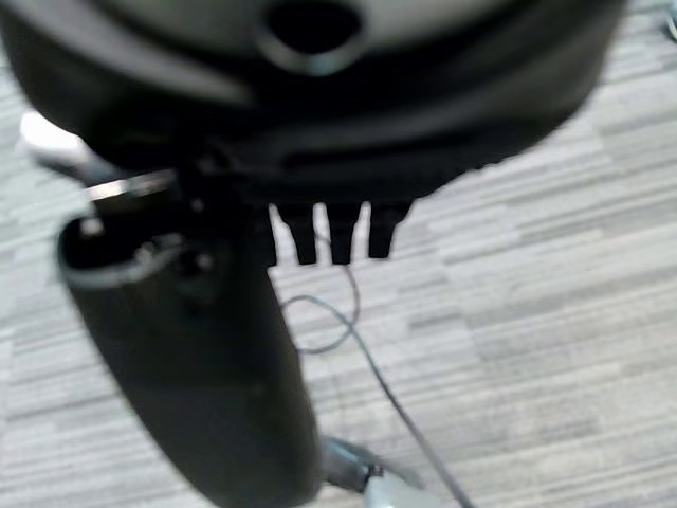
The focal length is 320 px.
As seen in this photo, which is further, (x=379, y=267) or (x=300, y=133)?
(x=379, y=267)

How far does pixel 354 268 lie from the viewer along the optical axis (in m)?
0.712

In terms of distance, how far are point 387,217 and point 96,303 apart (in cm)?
8.9

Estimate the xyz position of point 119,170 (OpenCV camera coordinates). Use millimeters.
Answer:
(-44, -19, 64)

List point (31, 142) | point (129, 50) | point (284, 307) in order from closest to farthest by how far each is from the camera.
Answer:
point (129, 50), point (31, 142), point (284, 307)

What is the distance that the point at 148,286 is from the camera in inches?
2.42

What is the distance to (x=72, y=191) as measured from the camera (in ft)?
2.991

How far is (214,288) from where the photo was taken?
69 millimetres

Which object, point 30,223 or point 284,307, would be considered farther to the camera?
point 30,223

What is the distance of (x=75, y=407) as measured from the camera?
2.215 ft

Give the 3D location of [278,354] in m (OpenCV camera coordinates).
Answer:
(-0.016, 0.025, 0.087)

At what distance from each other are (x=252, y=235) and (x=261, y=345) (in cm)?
2.8

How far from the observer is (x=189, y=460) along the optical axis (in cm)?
8.4

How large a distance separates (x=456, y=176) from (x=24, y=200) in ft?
4.333

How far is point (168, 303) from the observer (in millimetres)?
64

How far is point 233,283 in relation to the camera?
2.86 inches

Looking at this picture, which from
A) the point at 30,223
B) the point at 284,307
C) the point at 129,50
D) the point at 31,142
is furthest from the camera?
the point at 30,223

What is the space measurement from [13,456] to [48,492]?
131 mm

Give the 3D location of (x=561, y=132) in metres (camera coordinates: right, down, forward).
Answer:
(0.523, -0.305, 0.742)

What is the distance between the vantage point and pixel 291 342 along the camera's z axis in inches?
3.78

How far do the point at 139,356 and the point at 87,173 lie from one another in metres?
0.039

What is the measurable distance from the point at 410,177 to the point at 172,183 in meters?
0.047

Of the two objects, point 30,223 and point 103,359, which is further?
point 30,223
